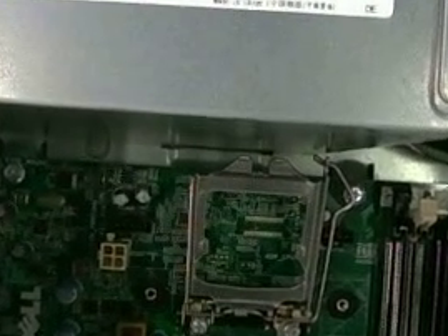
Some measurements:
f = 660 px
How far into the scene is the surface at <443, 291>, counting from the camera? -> Maybe 10.1 in.
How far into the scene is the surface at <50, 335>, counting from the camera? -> Maybe 10.0 in.
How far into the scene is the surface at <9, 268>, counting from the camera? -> Maybe 10.0 in.
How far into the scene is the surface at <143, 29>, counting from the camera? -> Maybe 4.5 in.
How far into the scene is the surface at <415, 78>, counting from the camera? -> Maybe 4.6 in.
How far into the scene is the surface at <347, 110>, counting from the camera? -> Maybe 4.6 in.
